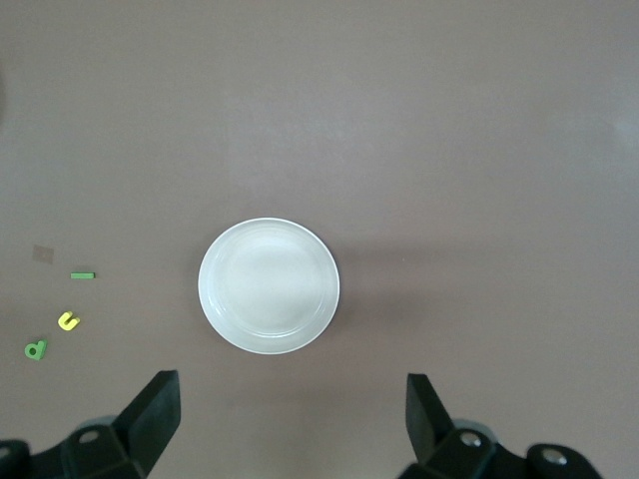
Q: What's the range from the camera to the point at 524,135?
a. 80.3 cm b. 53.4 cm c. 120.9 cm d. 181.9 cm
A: b.
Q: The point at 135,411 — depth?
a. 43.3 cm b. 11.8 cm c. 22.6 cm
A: b.
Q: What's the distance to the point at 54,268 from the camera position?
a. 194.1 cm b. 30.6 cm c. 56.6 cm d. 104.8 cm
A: c.
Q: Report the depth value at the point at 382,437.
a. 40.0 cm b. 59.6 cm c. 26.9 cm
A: b.
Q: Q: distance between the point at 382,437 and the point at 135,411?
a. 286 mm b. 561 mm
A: b.
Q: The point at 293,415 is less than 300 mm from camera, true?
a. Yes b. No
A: b.
